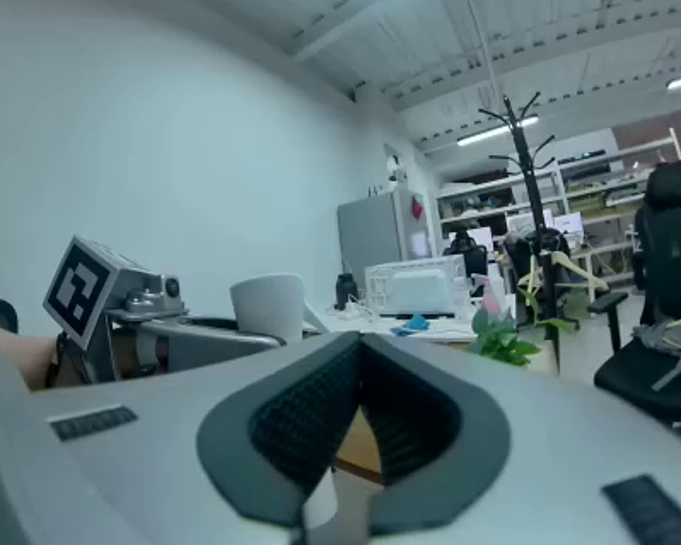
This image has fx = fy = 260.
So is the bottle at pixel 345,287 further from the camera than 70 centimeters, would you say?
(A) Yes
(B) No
A
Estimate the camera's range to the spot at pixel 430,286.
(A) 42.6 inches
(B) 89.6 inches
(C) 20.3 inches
A
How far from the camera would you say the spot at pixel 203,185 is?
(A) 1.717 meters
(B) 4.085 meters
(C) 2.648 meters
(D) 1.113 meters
D
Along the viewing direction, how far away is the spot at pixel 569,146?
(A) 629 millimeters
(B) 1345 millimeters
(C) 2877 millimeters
C
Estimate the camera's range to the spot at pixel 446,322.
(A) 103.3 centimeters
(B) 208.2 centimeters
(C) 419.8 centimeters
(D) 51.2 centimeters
A
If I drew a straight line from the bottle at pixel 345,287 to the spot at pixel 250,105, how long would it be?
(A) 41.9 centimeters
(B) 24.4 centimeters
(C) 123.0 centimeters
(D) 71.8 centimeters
C
